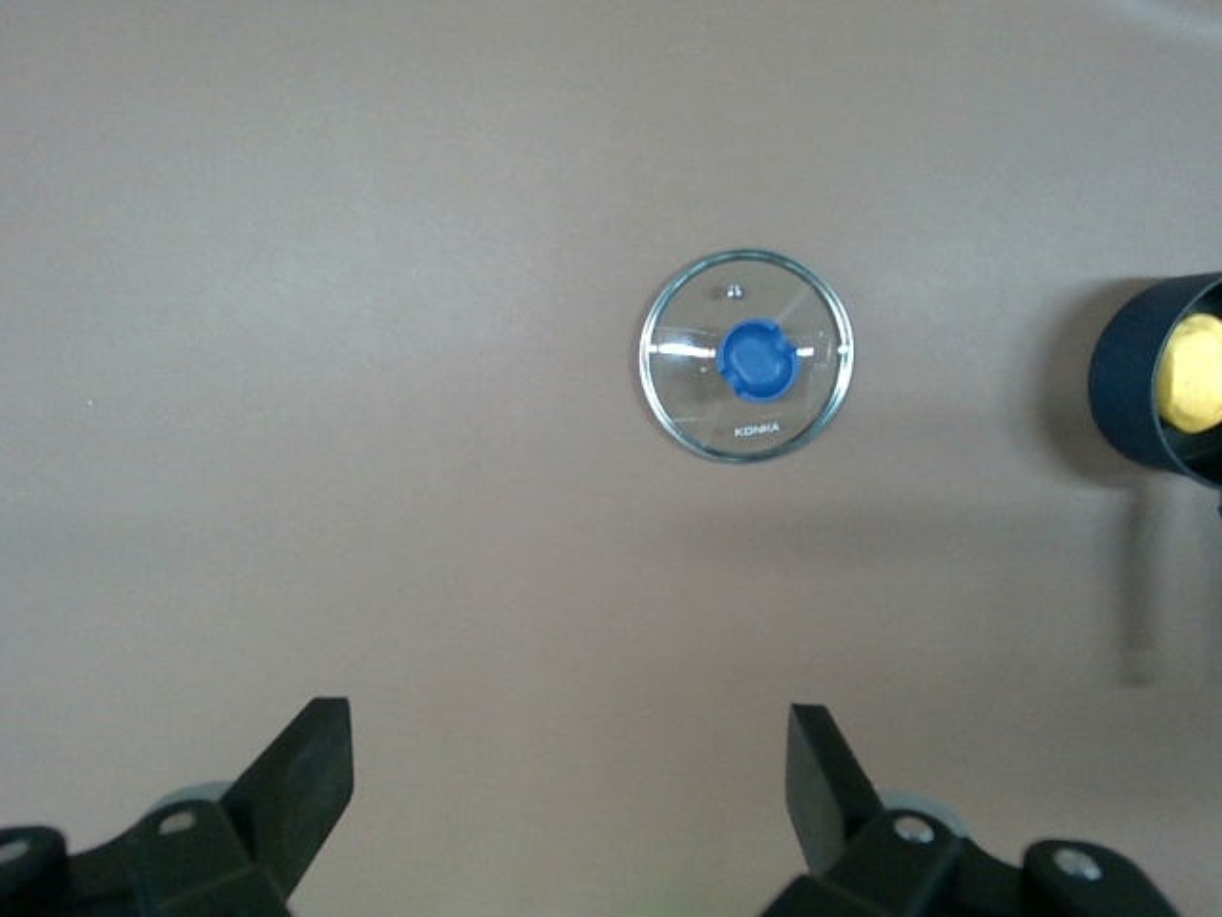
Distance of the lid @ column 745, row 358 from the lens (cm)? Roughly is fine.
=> 56 cm from the camera.
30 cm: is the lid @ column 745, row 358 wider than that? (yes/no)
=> no
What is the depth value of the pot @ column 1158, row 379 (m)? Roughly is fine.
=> Roughly 0.58 m from the viewpoint.
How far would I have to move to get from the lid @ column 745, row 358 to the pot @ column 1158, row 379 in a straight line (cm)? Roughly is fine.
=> roughly 33 cm
